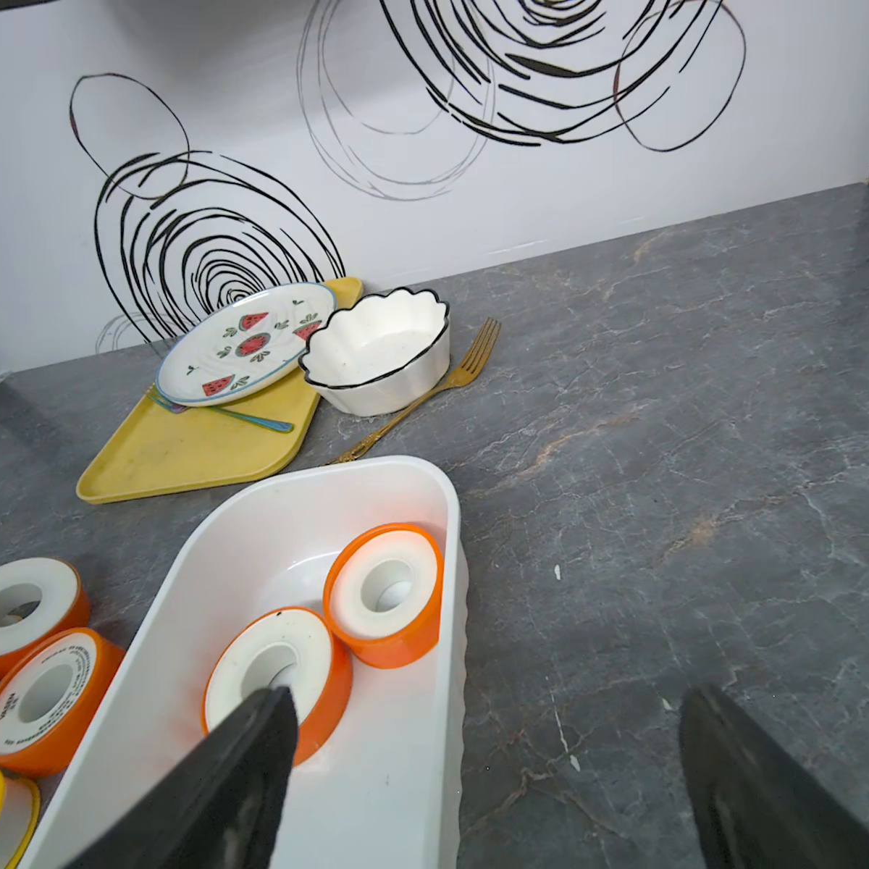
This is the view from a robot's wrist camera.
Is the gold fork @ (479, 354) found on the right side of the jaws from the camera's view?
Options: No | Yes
No
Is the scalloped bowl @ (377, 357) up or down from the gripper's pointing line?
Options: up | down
down
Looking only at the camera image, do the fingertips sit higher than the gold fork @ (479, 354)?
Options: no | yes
no
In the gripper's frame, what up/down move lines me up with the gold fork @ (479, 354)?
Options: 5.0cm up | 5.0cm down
5.0cm down
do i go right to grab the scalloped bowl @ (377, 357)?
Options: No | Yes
No
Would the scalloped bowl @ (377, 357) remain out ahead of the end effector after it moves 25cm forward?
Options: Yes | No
Yes
